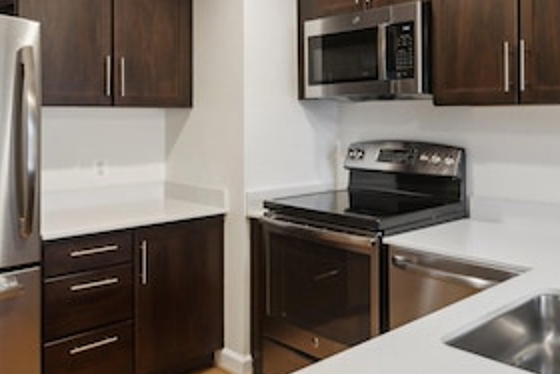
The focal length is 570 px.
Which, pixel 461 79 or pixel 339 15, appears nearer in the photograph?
pixel 461 79

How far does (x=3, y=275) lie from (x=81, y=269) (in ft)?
1.06

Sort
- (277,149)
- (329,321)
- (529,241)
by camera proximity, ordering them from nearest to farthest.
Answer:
1. (529,241)
2. (329,321)
3. (277,149)

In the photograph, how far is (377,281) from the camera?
232cm

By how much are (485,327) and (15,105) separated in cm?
197

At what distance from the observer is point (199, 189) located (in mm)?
3331

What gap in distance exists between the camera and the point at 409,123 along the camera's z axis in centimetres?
291

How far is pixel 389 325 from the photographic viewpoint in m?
2.32

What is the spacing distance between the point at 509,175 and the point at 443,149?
353 millimetres

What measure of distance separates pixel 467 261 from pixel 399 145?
1.04m

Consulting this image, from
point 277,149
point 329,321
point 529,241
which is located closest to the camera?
point 529,241

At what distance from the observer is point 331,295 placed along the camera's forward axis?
2563mm

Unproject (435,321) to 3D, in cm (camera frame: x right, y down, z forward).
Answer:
(37, 31, 133)

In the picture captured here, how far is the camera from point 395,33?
2.46m

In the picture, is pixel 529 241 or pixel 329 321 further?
pixel 329 321

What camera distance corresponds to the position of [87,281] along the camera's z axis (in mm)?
2767

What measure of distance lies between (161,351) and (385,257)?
1.31 m

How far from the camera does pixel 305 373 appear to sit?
113 centimetres

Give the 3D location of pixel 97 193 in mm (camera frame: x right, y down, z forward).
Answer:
(-956, 13, 3370)

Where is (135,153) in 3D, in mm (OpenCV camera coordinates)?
(-804, -214, 3519)

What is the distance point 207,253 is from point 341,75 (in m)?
1.15

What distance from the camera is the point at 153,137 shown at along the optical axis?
11.8 feet

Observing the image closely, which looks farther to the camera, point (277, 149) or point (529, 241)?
point (277, 149)
